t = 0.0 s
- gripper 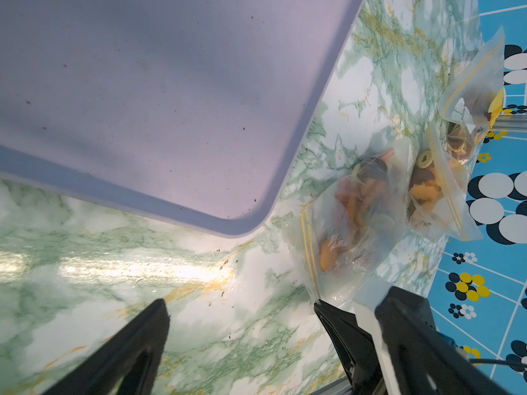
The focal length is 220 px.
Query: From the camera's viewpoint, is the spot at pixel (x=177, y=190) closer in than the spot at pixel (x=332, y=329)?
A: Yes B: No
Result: A: Yes
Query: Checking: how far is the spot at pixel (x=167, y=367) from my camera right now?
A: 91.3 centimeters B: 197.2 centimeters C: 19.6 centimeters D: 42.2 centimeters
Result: C: 19.6 centimeters
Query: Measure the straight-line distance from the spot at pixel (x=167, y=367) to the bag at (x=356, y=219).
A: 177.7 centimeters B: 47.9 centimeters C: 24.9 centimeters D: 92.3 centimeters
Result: C: 24.9 centimeters
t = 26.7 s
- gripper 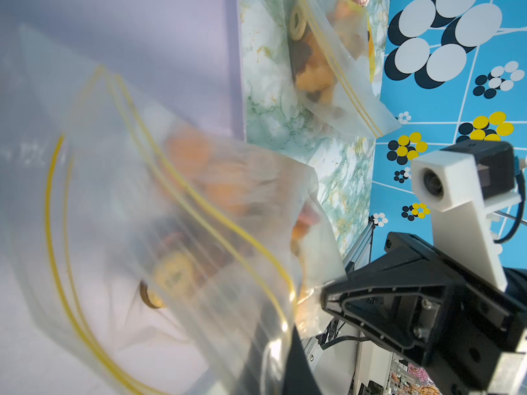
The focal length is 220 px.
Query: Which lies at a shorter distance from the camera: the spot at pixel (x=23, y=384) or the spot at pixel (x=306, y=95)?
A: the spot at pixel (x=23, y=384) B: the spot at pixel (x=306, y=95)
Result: A: the spot at pixel (x=23, y=384)
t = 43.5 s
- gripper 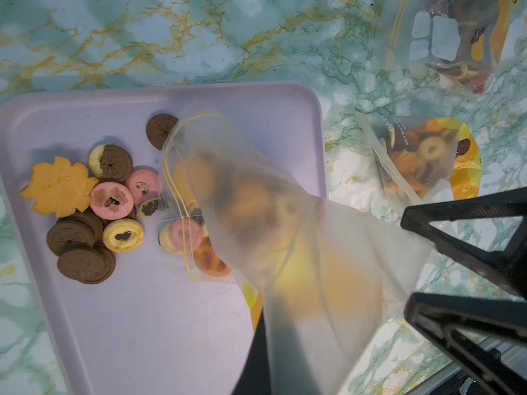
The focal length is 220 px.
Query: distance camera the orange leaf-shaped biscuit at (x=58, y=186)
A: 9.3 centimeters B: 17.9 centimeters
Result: B: 17.9 centimeters
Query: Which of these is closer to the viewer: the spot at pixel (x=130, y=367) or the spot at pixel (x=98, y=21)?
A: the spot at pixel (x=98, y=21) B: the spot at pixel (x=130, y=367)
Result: A: the spot at pixel (x=98, y=21)
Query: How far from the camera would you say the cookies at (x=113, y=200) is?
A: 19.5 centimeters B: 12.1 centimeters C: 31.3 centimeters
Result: A: 19.5 centimeters
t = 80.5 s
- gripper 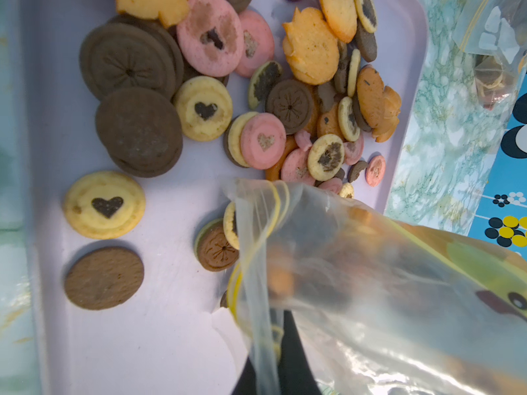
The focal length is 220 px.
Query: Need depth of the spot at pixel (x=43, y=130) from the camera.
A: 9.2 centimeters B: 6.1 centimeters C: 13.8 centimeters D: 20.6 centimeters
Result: A: 9.2 centimeters
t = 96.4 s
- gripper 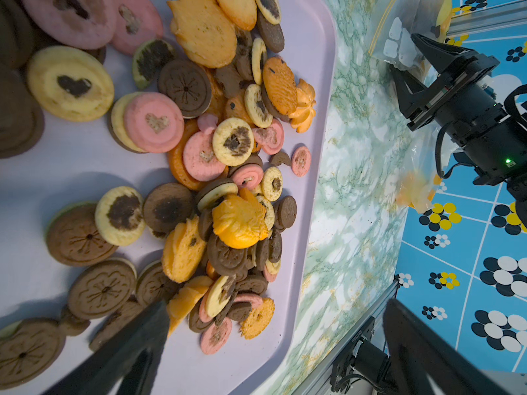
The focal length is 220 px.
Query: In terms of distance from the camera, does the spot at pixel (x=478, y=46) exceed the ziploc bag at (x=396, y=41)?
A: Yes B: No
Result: A: Yes
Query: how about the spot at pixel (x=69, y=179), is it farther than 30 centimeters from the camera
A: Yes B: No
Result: B: No
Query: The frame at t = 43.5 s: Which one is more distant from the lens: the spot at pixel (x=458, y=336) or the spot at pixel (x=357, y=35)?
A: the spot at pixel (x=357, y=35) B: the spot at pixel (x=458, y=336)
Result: A: the spot at pixel (x=357, y=35)
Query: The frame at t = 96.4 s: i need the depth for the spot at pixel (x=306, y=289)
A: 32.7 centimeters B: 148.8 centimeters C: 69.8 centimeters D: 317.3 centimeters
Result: A: 32.7 centimeters
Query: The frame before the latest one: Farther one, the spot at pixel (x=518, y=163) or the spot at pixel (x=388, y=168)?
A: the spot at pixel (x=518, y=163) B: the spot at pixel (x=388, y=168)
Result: A: the spot at pixel (x=518, y=163)
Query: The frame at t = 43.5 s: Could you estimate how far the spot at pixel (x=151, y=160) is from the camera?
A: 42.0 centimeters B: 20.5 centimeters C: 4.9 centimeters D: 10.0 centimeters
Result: B: 20.5 centimeters
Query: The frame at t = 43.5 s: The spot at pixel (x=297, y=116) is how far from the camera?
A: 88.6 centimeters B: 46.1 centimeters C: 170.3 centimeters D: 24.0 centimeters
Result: D: 24.0 centimeters
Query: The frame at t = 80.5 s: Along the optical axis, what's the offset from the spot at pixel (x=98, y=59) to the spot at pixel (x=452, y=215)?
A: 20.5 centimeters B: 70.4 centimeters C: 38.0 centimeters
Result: C: 38.0 centimeters
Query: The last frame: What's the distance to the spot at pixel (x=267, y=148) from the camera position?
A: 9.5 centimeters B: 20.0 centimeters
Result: B: 20.0 centimeters
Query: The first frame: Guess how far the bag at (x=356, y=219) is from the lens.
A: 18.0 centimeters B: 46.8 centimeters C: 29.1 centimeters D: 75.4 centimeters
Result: C: 29.1 centimeters
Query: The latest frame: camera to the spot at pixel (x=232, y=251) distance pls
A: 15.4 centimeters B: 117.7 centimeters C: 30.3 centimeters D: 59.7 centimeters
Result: A: 15.4 centimeters
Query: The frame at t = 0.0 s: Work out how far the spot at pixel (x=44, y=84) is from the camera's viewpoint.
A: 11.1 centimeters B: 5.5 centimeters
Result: A: 11.1 centimeters
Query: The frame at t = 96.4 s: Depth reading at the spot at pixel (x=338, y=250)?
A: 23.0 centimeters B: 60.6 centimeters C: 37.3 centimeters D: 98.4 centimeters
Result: C: 37.3 centimeters
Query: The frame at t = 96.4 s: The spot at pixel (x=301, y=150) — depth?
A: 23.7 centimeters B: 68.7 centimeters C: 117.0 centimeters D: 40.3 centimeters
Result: A: 23.7 centimeters
